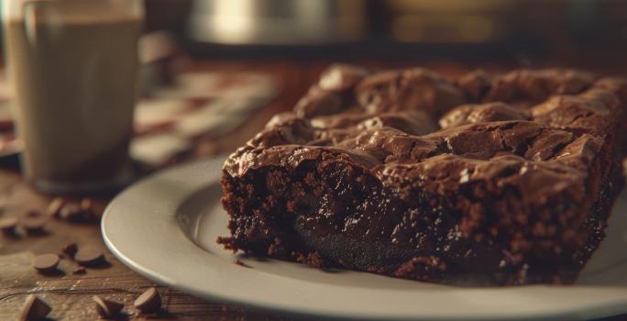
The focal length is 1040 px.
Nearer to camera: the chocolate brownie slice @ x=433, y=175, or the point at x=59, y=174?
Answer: The chocolate brownie slice @ x=433, y=175.
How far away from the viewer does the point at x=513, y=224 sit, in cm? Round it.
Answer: Approx. 22 centimeters.
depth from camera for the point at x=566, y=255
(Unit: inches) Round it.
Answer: Approx. 8 inches.
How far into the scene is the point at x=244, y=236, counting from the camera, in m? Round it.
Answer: Approx. 0.24 meters.
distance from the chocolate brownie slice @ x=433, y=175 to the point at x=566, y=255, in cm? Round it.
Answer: Approx. 3 centimeters.
